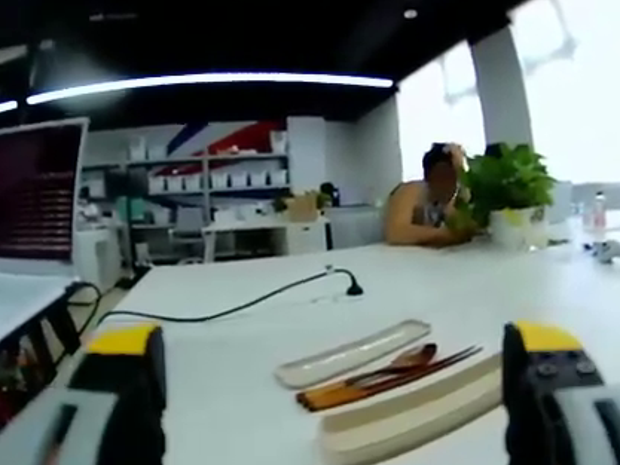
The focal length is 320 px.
Input: I'd like the distance from the camera to the point at (467, 69). (Unit: centimetres)
Output: 280.6 cm
Input: Range to the point at (124, 70), in centimetres?
Output: 292.7 cm
Input: Estimate the distance from the camera to the point at (141, 297). (Unit: centimetres)
Output: 67.6 cm
Input: Compared to the point at (448, 357), how much farther from the lens is the point at (345, 306), in centimetres?
Output: 25.4 cm
Input: What is the true 3D distance from the point at (103, 293) to the point at (124, 70), in centimetres?
Output: 262.2 cm
Input: The point at (103, 293) is further than the point at (357, 305) by how much, in centimetres?
Output: 231.5 cm
Input: how far apart the point at (357, 305) and the point at (448, 357)
(Unit: centimetres)
Output: 26.6 cm
